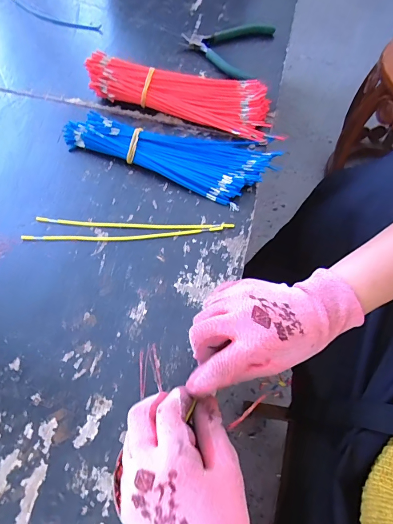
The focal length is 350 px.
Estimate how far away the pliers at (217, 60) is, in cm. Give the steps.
Opposite edges: (185, 43), (275, 29)
Real size parallel to the image plane ≈ 14.1 cm
Apparent size = sqrt((275 - 185)^2 + (43 - 29)^2) = 91 px
Depth = focal length * real size / apparent size = 350 * 14.1 / 91 = 54.2 cm
